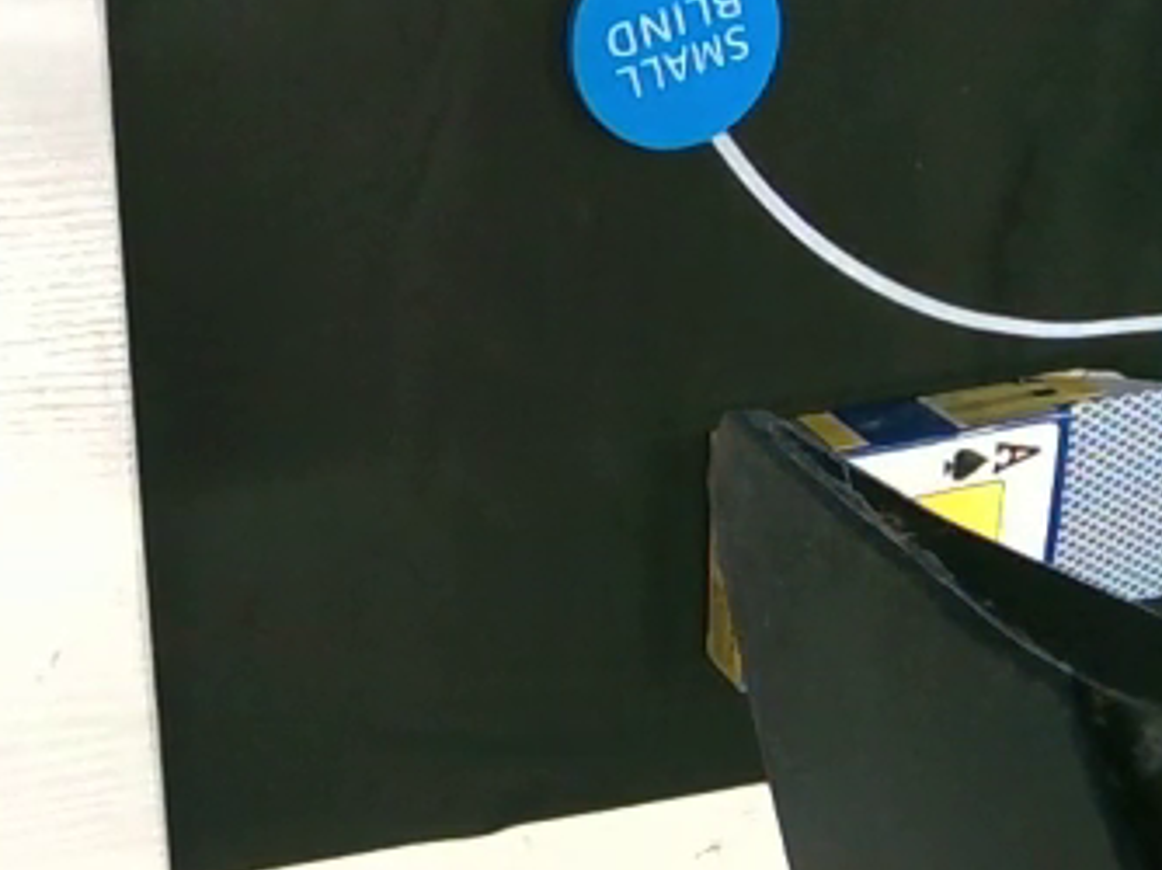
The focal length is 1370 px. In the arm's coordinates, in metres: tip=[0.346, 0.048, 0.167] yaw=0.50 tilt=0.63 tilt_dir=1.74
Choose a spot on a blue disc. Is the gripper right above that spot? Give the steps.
Blue disc: at (676, 22)
Going straight down, the gripper lands at: (205, 154)
Offset right in the image ≈ 0.106 m
Offset up in the image ≈ 0.027 m
Image right, in the arm's axes = (cos(yaw), sin(yaw)) = (cos(0.50), sin(0.50)) = (0.878, 0.479)
Image up, in the arm's axes = (-sin(yaw), cos(yaw)) = (-0.479, 0.878)
Move = offset right · image right + offset up · image up = 0.106 · (0.878, 0.479) + 0.027 · (-0.479, 0.878) = (0.080, 0.074) m
New position = tip + move = (0.346, 0.048) + (0.080, 0.074) = (0.426, 0.122) m
Length of the move = √(0.080² + 0.074²) = 0.109 m
Lined up (within 0.02 m)? 0.109 ≥ 0.02, so no
